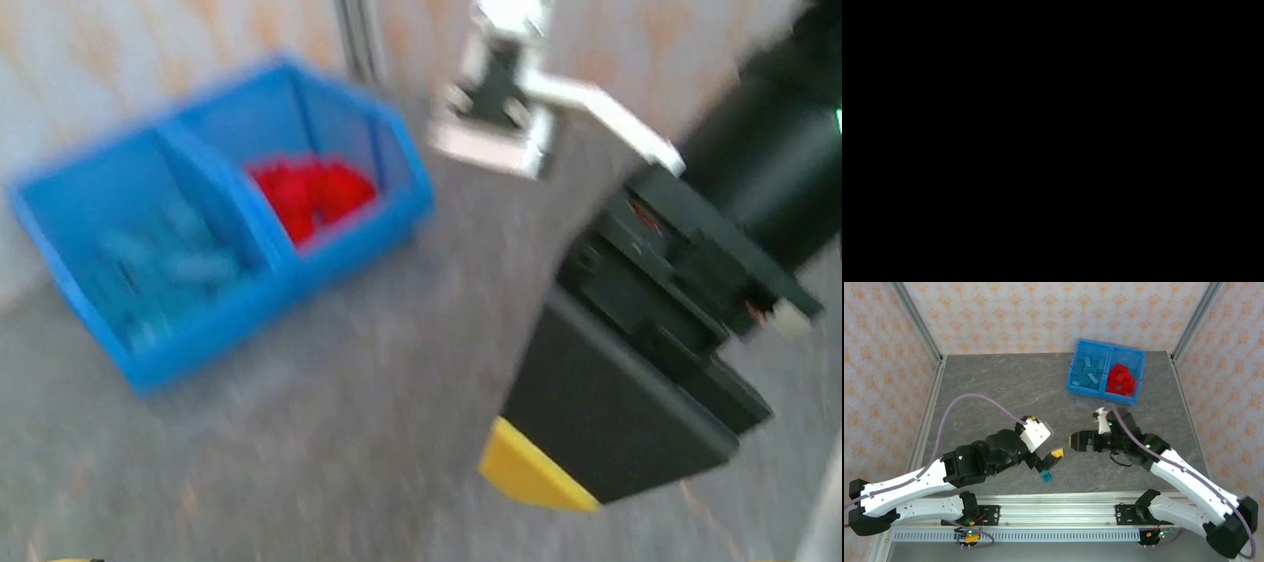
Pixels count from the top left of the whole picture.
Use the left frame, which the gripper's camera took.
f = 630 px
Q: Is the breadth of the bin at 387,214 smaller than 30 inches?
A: Yes
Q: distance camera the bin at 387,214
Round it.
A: 0.55 meters
